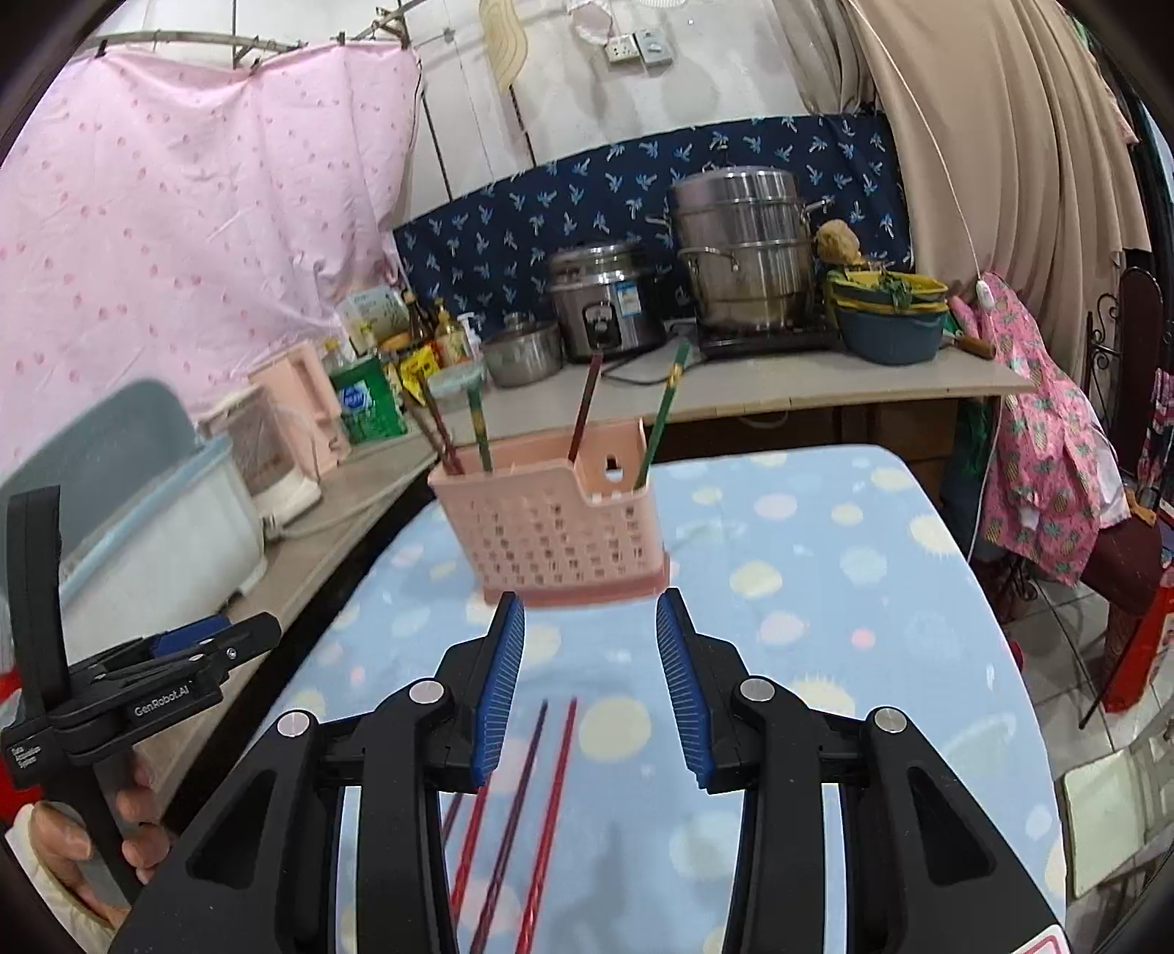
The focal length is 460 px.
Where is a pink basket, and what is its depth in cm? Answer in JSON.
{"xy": [556, 531], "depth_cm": 37.7}
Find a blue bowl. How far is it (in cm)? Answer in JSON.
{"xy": [886, 339], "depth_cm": 62.6}
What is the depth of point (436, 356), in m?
1.13
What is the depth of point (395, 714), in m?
0.07
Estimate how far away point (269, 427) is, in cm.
65.4
